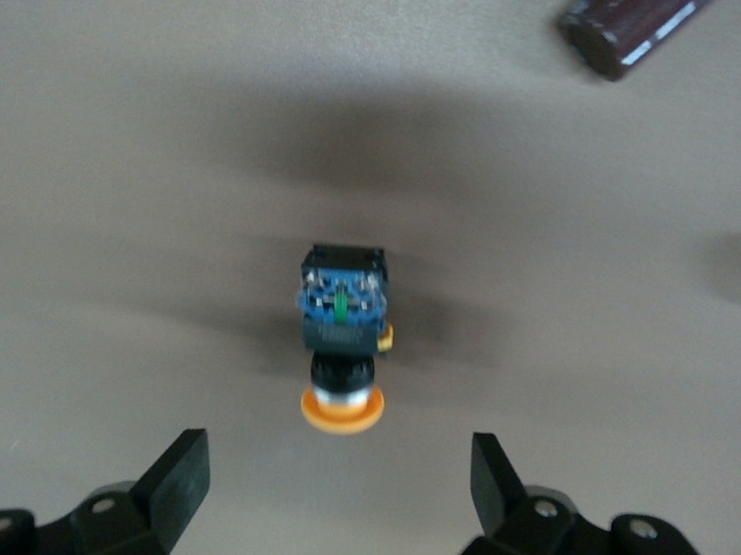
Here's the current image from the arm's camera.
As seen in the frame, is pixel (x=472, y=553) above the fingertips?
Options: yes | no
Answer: no
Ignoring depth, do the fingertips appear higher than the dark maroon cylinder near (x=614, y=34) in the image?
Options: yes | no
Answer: no
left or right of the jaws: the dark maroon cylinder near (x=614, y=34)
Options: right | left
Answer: right
